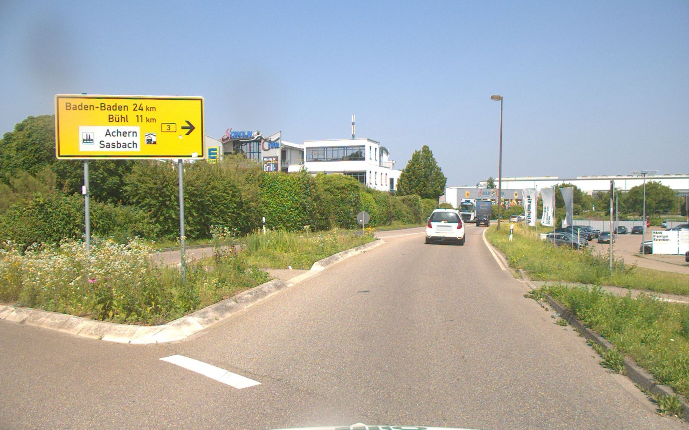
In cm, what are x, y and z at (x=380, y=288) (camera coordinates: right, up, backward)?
(58, -142, -1115)

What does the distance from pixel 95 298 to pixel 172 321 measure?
1.80 meters

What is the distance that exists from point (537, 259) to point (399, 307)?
792cm

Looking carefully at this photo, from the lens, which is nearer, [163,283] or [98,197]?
[163,283]

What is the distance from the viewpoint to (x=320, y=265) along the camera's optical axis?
49.4ft

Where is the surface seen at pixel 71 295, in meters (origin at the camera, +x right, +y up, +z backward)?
(-4.54, -1.30, -9.43)

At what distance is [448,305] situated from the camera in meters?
9.39

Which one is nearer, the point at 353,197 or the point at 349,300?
the point at 349,300

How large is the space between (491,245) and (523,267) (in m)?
10.3

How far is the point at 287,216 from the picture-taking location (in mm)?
33423

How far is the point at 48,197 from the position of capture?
2072 centimetres

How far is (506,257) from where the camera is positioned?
19.3 m

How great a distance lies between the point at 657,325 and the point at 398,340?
3171mm

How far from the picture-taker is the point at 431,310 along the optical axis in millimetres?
8877

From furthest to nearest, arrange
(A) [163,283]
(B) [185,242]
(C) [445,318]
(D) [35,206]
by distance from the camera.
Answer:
(B) [185,242] > (D) [35,206] > (A) [163,283] > (C) [445,318]

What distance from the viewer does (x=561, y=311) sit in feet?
29.2

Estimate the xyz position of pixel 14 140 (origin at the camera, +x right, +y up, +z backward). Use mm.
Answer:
(-14355, 2897, -24810)

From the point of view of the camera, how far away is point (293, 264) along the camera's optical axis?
15.4 m

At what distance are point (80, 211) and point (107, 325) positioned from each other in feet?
50.7

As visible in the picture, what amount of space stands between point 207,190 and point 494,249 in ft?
42.4

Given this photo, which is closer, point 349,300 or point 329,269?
point 349,300

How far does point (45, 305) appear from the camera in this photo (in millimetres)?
9129

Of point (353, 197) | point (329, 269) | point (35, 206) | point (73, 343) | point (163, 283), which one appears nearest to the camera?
point (73, 343)
